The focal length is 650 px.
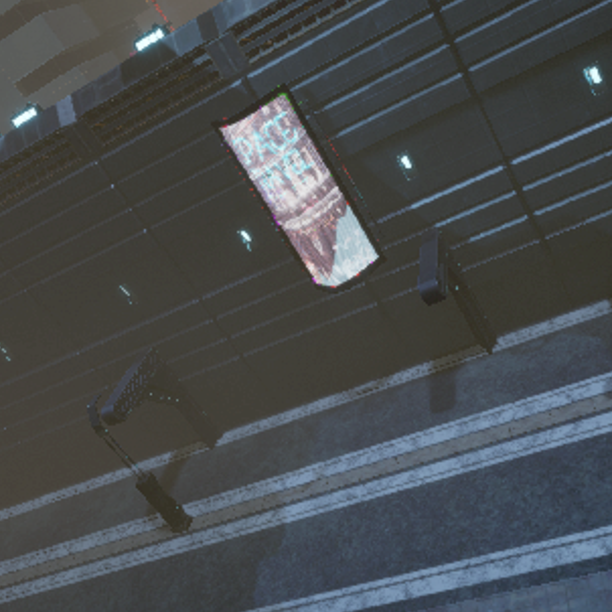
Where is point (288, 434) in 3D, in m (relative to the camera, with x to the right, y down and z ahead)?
(-0.57, 4.76, 25.16)

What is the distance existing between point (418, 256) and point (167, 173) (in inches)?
348

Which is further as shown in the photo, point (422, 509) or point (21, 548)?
point (21, 548)

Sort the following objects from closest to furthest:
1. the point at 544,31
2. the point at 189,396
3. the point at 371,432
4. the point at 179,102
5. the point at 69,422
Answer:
the point at 544,31 < the point at 179,102 < the point at 371,432 < the point at 189,396 < the point at 69,422

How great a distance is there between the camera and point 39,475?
104 feet

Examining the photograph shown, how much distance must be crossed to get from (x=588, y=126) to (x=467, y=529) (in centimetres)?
1194

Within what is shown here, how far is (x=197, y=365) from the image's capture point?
26041 millimetres

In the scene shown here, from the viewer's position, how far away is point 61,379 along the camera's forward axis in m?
28.1

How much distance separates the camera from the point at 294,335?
2440 centimetres

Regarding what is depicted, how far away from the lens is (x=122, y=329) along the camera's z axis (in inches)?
1030

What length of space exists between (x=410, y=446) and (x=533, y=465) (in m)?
4.38

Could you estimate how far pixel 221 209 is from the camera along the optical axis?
72.3 feet

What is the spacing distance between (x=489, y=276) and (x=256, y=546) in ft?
37.5

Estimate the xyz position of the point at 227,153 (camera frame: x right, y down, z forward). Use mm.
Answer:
(-2461, -4987, 20778)

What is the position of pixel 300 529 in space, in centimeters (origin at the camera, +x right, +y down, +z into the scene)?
(-8, 678, 2062)

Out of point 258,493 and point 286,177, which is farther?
point 258,493

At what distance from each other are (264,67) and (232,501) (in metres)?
14.8

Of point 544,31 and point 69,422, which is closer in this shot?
point 544,31

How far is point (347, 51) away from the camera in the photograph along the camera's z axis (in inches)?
723

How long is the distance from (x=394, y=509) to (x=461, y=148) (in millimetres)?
10943

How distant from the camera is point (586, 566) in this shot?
14.5 metres

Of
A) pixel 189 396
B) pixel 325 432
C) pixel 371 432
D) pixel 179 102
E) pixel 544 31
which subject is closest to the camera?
pixel 544 31

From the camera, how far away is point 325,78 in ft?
62.0
